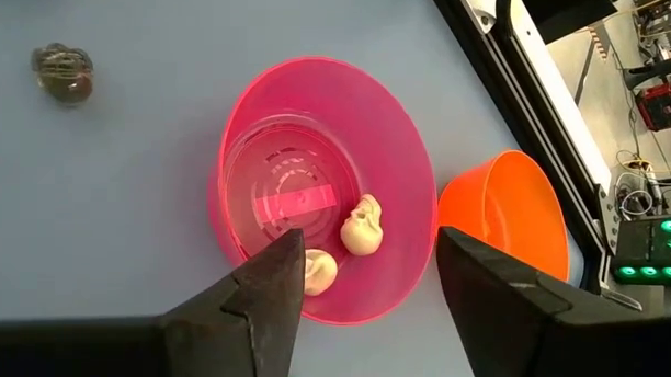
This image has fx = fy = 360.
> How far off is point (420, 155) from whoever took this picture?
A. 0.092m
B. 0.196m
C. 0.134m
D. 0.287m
B
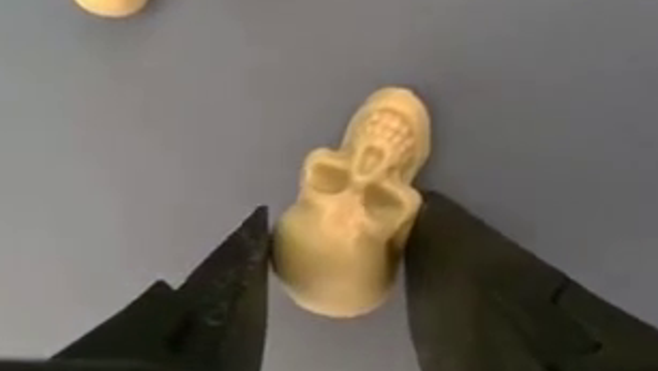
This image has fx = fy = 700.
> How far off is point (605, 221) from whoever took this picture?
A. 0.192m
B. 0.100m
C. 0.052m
B
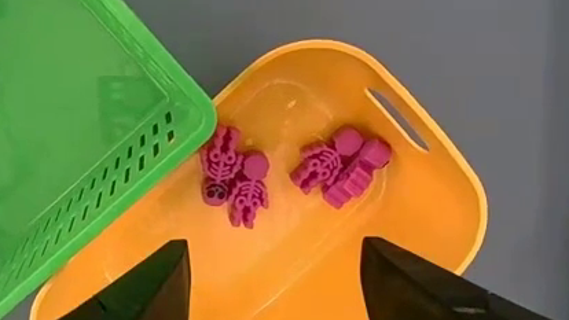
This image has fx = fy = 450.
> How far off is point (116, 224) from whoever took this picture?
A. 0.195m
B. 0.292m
A
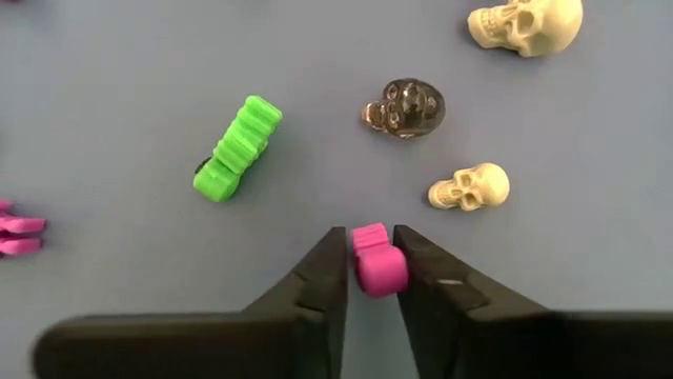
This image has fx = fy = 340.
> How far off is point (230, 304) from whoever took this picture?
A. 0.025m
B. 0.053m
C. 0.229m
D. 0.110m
D
